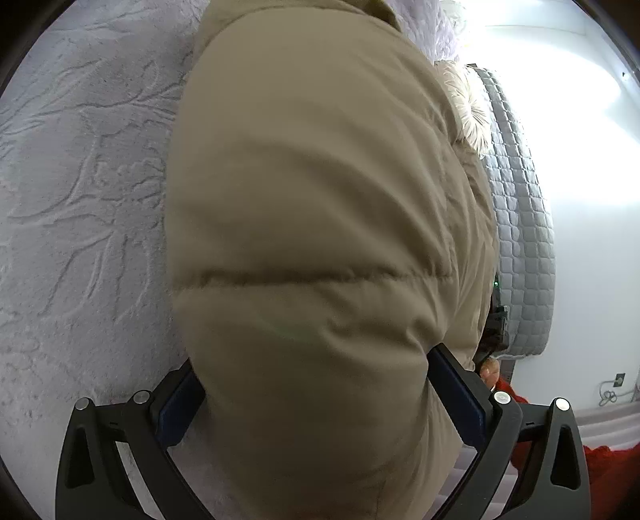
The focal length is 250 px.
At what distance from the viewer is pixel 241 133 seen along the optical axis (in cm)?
6.2

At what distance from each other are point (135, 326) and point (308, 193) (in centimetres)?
10.9

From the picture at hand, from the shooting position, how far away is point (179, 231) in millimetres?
73

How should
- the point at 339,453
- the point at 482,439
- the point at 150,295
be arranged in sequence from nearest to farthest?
1. the point at 482,439
2. the point at 339,453
3. the point at 150,295

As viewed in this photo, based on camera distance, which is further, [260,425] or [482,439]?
[260,425]

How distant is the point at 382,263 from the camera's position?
0.237 ft

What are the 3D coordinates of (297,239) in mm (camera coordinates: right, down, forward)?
(-7, -9, 65)

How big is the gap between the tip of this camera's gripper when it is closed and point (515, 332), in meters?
1.236

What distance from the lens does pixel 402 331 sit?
0.248 feet

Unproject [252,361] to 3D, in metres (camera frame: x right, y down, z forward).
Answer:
(-0.022, 0.027, 0.071)

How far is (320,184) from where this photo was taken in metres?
0.064

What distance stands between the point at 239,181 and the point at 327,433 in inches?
3.38

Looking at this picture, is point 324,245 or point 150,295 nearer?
point 324,245

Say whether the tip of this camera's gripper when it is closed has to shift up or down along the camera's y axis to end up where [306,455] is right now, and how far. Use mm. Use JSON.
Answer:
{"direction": "down", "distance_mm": 32}

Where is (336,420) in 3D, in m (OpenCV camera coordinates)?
(0.004, 0.050, 0.073)

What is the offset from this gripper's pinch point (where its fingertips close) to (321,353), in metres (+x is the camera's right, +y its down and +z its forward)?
(0.000, -0.012, -0.062)

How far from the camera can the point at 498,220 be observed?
0.902m

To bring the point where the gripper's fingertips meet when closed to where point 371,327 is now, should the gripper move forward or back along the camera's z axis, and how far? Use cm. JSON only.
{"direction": "back", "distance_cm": 5.9}

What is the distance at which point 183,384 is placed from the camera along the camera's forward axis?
7.2 cm

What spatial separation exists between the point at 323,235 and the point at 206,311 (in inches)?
1.70

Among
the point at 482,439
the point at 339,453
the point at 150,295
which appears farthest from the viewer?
the point at 150,295

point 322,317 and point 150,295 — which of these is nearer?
point 322,317

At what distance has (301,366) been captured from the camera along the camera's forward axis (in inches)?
2.74

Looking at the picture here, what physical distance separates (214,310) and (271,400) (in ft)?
0.114

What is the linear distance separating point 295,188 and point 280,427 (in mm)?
78

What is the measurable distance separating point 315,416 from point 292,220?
0.205 feet

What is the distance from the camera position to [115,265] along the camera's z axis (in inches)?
3.55
